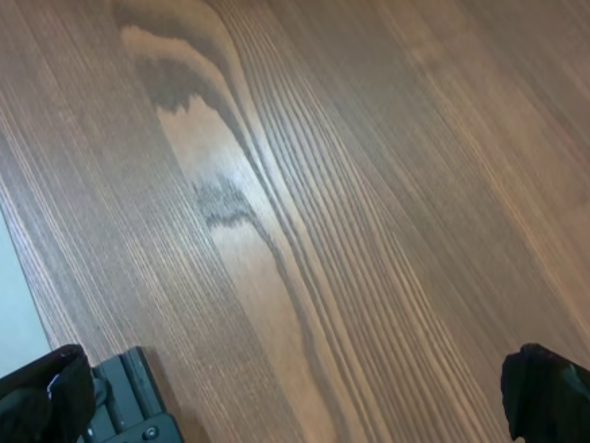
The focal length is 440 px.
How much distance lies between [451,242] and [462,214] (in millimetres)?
33

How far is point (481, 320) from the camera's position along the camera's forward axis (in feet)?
1.286

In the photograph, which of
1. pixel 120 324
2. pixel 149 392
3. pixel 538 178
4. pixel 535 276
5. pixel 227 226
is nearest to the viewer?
pixel 149 392

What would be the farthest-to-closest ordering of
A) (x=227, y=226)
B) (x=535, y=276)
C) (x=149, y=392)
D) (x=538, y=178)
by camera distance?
(x=538, y=178) > (x=535, y=276) > (x=227, y=226) > (x=149, y=392)

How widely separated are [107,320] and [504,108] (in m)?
0.446

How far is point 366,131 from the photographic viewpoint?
436 mm

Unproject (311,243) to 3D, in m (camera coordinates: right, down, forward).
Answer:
(0.015, 0.020, 0.391)

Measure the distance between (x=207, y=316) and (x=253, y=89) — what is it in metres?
0.222

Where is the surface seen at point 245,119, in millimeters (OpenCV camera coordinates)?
(-48, -98, 420)

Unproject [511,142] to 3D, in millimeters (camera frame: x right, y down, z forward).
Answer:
(231, -85, 460)

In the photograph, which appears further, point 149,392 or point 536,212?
point 536,212

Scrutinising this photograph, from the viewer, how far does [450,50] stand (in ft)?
1.600

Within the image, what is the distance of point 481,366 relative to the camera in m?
0.379

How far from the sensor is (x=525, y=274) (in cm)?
41.4

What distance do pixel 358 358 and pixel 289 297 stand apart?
0.250ft

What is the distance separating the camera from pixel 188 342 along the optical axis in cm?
35.1

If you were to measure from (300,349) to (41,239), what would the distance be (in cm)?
22.9

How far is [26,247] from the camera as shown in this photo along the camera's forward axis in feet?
1.170

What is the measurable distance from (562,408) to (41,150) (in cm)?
41.7

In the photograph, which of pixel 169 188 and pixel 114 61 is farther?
pixel 114 61

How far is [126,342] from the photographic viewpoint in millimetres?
345

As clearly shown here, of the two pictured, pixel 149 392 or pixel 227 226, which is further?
pixel 227 226

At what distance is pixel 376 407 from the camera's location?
0.356m
